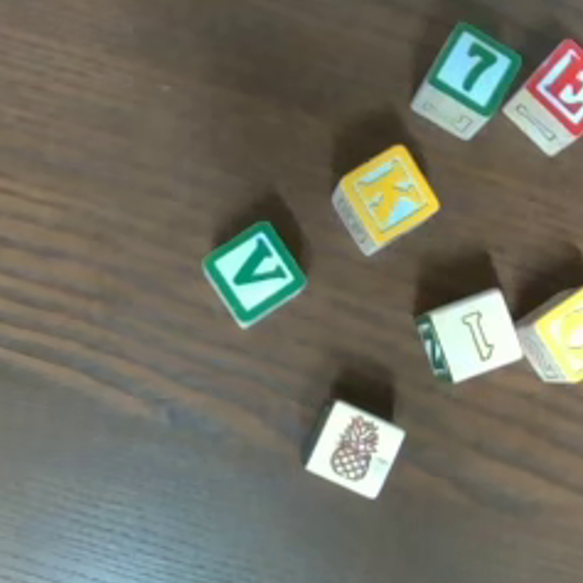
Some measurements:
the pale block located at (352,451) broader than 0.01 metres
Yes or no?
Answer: Yes
